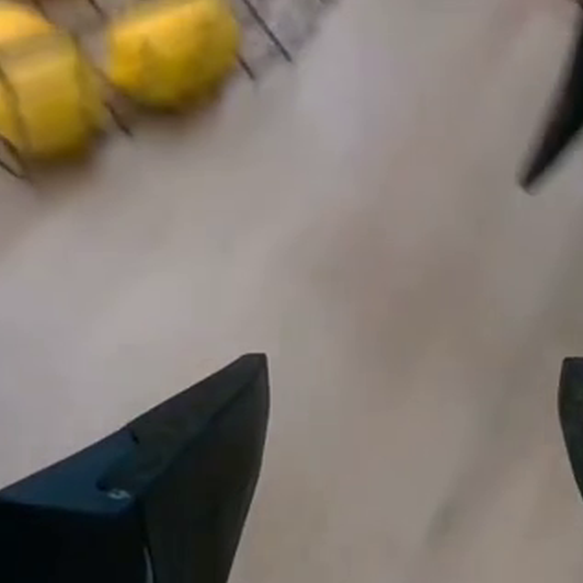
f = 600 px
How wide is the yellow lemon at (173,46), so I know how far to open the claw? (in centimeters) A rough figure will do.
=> 7 cm
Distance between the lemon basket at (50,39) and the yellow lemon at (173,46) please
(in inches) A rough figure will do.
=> 2 in
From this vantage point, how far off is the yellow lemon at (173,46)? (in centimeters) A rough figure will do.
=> 27 cm
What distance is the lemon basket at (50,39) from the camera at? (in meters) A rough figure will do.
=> 0.25 m
